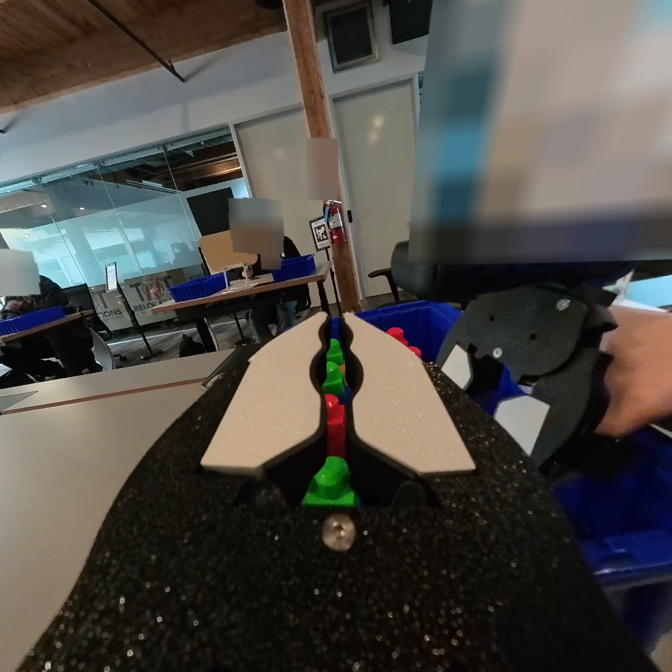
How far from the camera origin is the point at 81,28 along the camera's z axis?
115.41 inches

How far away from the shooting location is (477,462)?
0.065 m

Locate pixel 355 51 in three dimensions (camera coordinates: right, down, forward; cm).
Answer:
(21.3, -306.6, 304.3)

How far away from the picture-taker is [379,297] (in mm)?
4020

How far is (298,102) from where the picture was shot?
3.204 meters

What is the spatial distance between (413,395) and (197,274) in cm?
467.6

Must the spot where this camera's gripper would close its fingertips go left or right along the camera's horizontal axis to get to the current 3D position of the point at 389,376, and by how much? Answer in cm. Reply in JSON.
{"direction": "right", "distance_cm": 1.7}

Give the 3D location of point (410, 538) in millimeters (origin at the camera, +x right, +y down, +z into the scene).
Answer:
(13, 35, 49)

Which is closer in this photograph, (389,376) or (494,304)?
(389,376)

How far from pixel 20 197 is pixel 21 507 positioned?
563.5cm

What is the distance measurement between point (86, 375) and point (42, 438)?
339mm

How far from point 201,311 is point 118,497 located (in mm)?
2076

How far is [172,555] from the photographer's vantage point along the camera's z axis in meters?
0.046

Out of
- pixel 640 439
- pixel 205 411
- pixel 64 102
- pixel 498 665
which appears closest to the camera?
pixel 498 665

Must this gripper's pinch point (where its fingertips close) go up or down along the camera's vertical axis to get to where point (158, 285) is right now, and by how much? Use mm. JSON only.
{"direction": "up", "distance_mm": 750}

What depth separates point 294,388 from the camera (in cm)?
8.5

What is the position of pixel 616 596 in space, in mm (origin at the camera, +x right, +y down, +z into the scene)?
(132, 122, 132)

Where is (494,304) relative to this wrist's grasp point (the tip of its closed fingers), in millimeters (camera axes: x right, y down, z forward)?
(100, -11, 35)

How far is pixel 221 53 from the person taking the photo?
3.103 meters

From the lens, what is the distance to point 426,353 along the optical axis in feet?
1.658

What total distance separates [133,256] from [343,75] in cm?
359.7

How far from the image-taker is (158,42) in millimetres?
3017

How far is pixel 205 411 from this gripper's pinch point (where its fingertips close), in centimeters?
8.1

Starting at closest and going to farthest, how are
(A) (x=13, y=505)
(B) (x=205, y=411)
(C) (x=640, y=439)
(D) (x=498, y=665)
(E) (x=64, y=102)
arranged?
(D) (x=498, y=665), (B) (x=205, y=411), (C) (x=640, y=439), (A) (x=13, y=505), (E) (x=64, y=102)

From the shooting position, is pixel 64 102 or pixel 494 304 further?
pixel 64 102

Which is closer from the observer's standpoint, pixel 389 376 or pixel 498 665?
pixel 498 665

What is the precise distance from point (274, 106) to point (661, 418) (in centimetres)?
422.2
